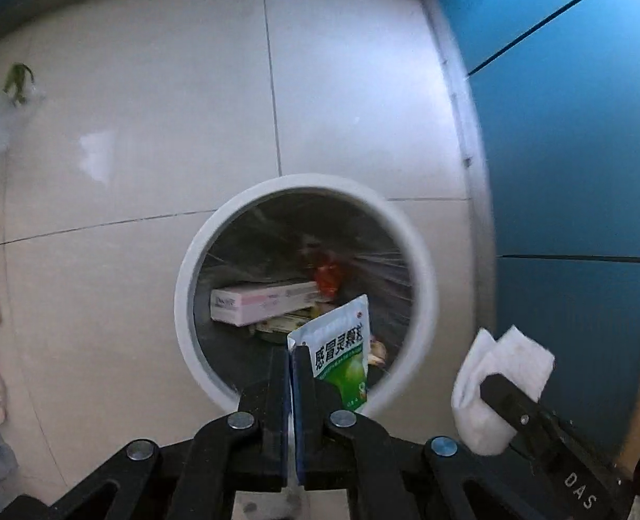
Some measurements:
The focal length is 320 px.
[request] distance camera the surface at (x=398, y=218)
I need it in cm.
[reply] The depth is 28.2 centimetres.
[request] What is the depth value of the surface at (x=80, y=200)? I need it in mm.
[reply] About 434 millimetres from the camera.
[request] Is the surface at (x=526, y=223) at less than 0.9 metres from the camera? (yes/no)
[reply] Yes.
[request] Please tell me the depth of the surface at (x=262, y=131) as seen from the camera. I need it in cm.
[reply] Close to 50.1 centimetres.
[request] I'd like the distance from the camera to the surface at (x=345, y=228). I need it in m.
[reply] Maybe 0.355 metres.
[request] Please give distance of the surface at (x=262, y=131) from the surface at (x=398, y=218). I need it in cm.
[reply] Around 32.7 centimetres.
